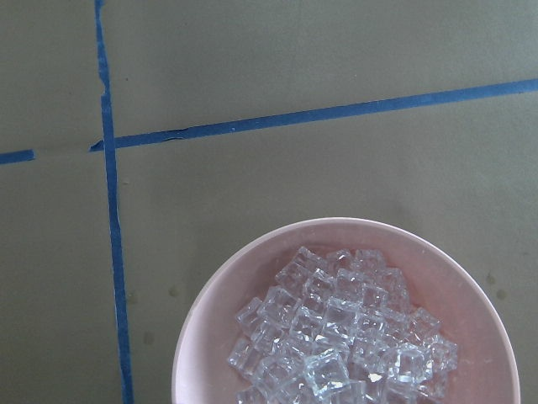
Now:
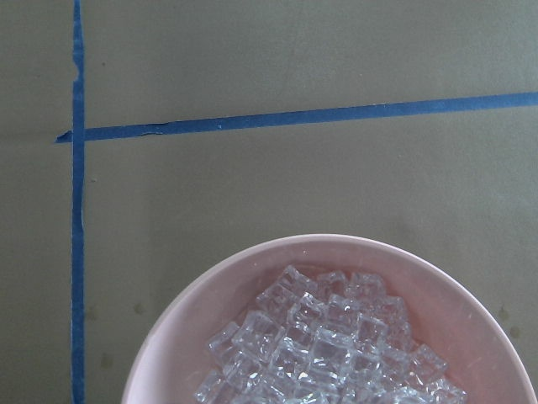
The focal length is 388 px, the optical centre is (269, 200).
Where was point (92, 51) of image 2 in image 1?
[116, 68]
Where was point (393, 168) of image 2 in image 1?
[388, 157]
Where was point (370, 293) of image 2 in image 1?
[372, 266]
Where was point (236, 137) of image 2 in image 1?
[248, 138]
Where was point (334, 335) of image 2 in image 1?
[343, 302]
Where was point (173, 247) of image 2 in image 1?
[199, 237]
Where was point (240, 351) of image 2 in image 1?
[265, 320]
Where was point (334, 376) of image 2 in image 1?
[345, 337]
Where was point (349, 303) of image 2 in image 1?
[354, 275]
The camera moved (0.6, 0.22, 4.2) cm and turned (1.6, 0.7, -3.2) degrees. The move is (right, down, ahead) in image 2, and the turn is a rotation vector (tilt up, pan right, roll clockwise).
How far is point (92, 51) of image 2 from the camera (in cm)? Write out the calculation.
In image 1: (116, 68)
Lens distortion: small
With the camera's turn undone = (116, 68) rotated by (-1.6, -0.7, 3.2) degrees = (119, 71)
Shift in x = 119 - 92 = 27 px
Pixels from centre = 119 - 269 = -150 px
Depth = (focal length · move right - pixels from centre · move ahead) / shift = (388 · 0.6 - (-150) · 4.2) / 27 = (232.8 - (-630)) / 27 = 862.8 / 27 = 32.0 cm
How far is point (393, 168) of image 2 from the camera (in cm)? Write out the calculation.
In image 1: (388, 157)
Lens distortion: small
With the camera's turn undone = (388, 157) rotated by (-1.6, -0.7, 3.2) degrees = (384, 175)
Shift in x = 384 - 393 = -9 px, too small to triangulate
Depth by eye ≈ 29.7 cm
